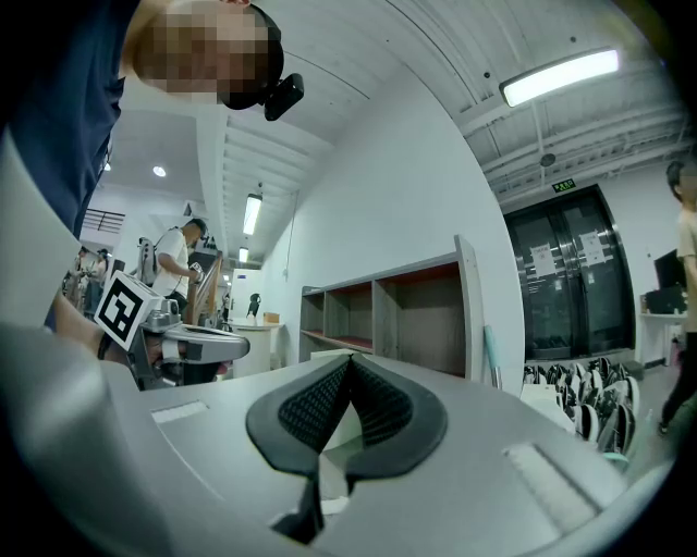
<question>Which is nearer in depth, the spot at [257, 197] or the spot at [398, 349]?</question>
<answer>The spot at [398, 349]</answer>
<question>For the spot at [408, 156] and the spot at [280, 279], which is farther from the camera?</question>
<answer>The spot at [280, 279]</answer>
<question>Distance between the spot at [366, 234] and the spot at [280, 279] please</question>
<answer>154.5 cm</answer>
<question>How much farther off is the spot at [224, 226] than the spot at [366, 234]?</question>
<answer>207.5 cm</answer>
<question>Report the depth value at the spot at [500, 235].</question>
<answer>31.2 cm</answer>
